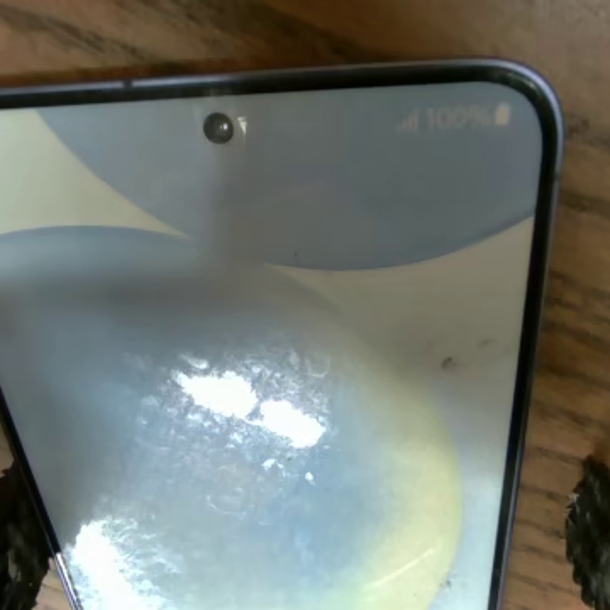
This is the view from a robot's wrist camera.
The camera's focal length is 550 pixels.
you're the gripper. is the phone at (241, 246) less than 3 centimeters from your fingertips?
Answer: No.
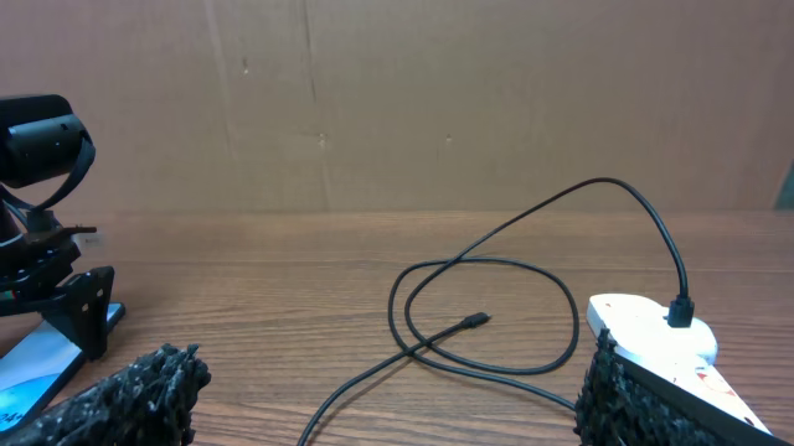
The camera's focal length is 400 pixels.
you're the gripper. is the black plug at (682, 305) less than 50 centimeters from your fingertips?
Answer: Yes.
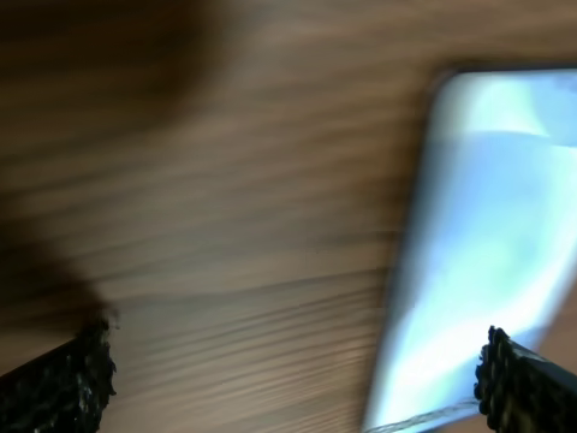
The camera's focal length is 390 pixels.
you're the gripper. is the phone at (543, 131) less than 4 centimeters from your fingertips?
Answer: No.
